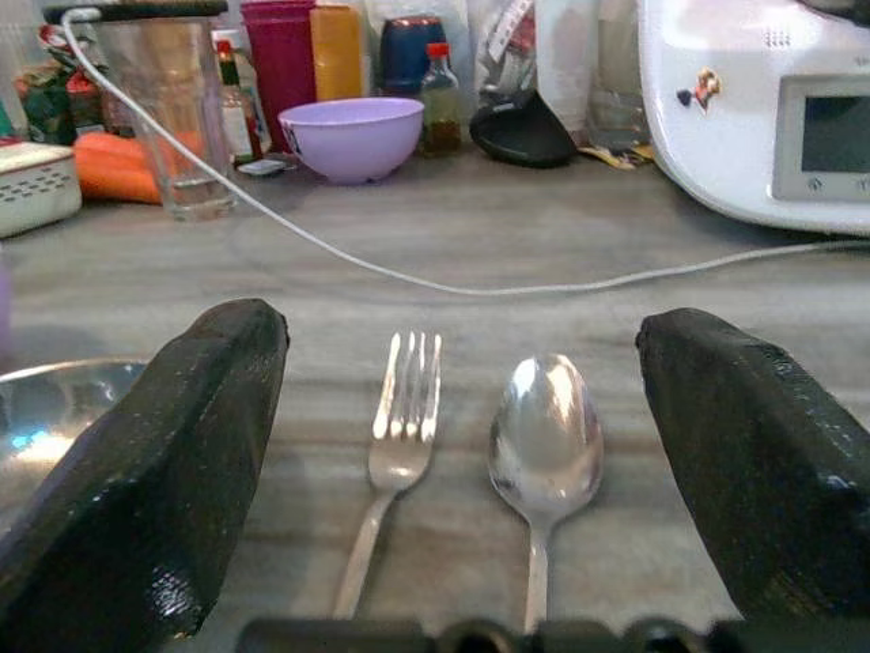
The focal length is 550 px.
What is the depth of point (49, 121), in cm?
60.8
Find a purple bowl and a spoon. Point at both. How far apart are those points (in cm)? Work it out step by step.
Purple bowl: at (351, 142), depth ≈ 48.7 cm
Spoon: at (545, 436), depth ≈ 18.8 cm
Gap in the image plane ≈ 22.5 cm
Depth gap = 48.7 - 18.8 = 29.9 cm
Straight-line distance = √(gap in the image plane² + depth gap²) = √(22.5² + 29.9²) = 37.4 cm
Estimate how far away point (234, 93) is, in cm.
57.5
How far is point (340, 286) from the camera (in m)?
0.34
